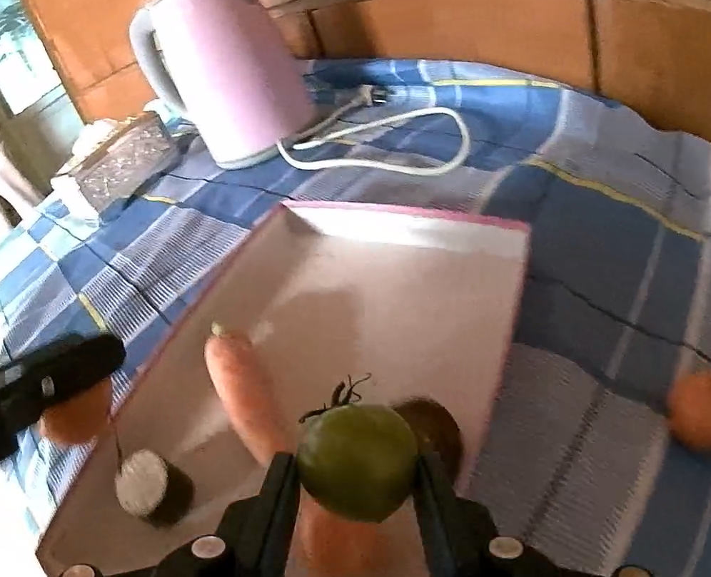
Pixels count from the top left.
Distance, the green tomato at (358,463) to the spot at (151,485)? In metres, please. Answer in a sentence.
The green tomato at (358,463) and the spot at (151,485) are 0.137 meters apart.
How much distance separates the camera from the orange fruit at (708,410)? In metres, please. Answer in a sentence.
The orange fruit at (708,410) is at a depth of 0.144 meters.
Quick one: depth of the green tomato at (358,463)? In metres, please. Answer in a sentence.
The green tomato at (358,463) has a depth from the camera of 0.102 meters.
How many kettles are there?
There is one kettle.
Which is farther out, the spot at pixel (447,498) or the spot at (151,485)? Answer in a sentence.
Ranking the spot at pixel (447,498) and the spot at (151,485) by depth, the farther comes out as the spot at (151,485).
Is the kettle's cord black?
No, the kettle's cord is white.
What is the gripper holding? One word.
Tomato
